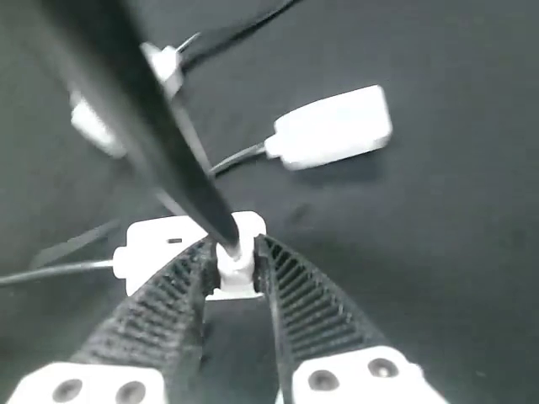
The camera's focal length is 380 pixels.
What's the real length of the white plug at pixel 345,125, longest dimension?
Approx. 0.065 m
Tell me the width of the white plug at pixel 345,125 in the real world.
Approx. 0.034 m
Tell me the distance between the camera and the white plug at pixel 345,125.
Approx. 0.195 m
